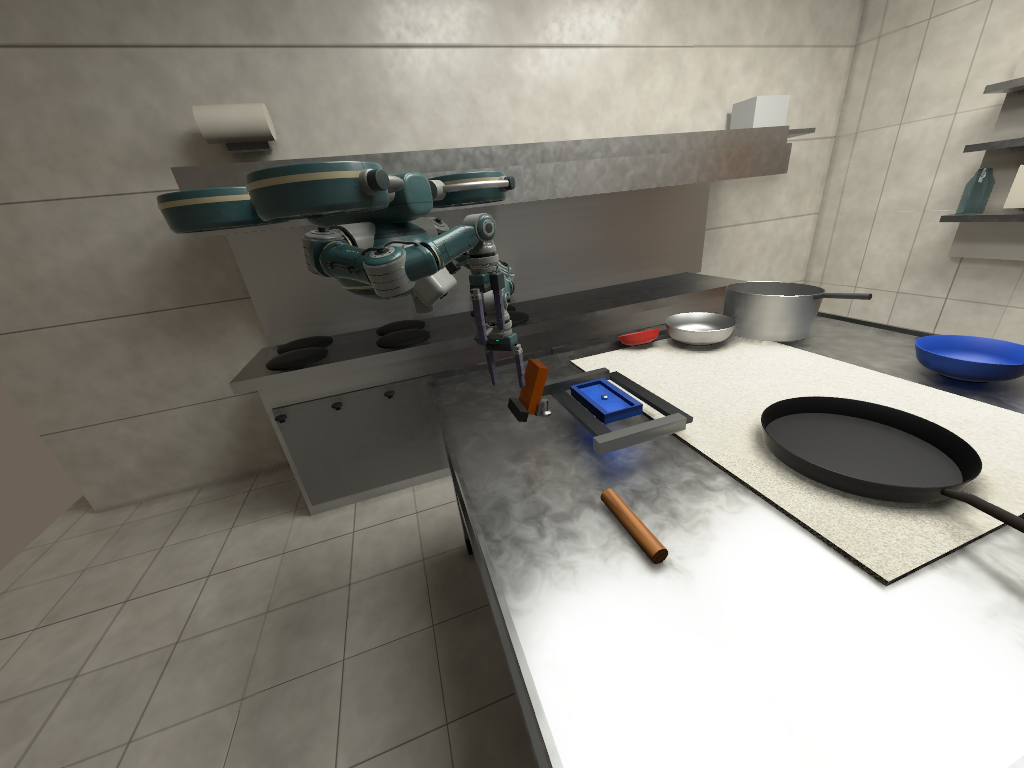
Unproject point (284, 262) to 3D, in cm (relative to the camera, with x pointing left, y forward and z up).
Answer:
(134.0, 221.2, 71.6)

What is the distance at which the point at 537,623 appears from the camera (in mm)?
620

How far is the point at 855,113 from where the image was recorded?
303.5cm

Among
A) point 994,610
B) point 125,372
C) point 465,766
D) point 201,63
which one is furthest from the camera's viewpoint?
point 125,372

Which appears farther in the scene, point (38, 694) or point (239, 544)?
point (239, 544)

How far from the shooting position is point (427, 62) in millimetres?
2143

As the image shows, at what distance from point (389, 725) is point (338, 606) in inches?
22.59

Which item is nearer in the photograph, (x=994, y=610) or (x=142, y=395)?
(x=994, y=610)

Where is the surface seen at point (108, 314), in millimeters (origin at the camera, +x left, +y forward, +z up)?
(2264, 2106, 390)

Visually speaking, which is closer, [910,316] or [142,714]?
[142,714]

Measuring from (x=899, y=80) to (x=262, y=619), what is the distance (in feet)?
17.171

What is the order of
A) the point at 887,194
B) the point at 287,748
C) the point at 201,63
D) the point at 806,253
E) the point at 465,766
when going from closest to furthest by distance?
the point at 465,766 < the point at 287,748 < the point at 201,63 < the point at 887,194 < the point at 806,253

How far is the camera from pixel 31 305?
1992 millimetres

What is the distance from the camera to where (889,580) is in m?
0.610

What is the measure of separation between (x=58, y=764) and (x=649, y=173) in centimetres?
350.5

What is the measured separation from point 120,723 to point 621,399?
2099 mm

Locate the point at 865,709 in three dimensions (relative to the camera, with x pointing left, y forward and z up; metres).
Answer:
(-0.450, 0.478, -0.415)

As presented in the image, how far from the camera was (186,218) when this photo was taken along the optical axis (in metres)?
0.755

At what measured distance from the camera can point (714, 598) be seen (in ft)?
2.059

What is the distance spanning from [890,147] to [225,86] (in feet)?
14.708

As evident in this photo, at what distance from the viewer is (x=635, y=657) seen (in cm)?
56.0

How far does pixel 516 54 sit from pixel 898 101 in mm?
2886

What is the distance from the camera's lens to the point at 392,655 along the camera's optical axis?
1.461m
